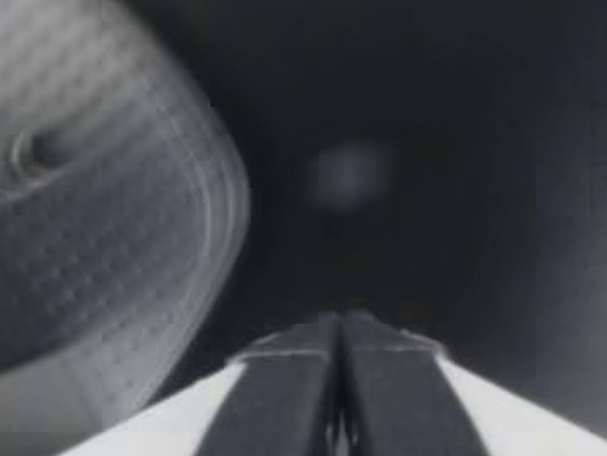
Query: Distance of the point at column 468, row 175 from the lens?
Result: 37.2 cm
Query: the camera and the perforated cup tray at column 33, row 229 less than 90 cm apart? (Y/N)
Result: Y
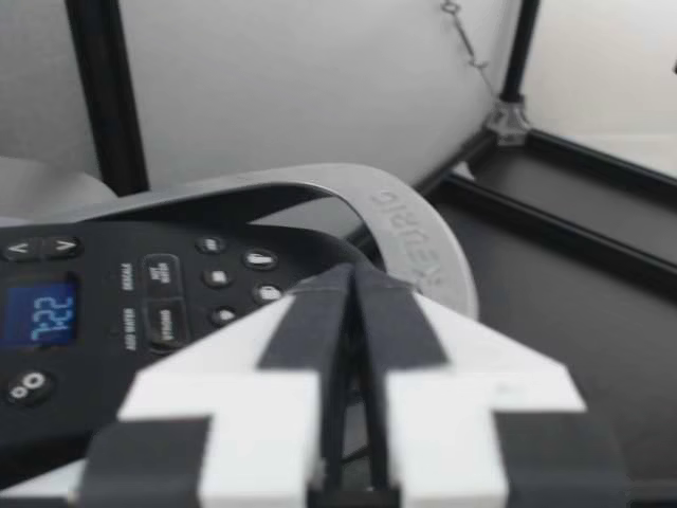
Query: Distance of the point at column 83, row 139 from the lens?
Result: 37.2 cm
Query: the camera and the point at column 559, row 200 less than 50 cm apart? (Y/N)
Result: N
